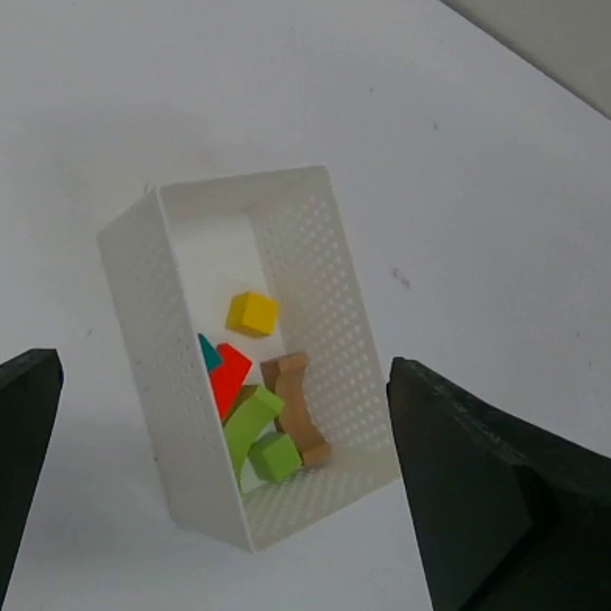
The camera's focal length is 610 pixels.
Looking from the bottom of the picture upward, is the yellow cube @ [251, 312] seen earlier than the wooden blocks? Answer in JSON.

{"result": "no"}

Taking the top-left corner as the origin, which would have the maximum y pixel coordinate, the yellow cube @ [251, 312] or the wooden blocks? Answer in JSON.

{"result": "the wooden blocks"}

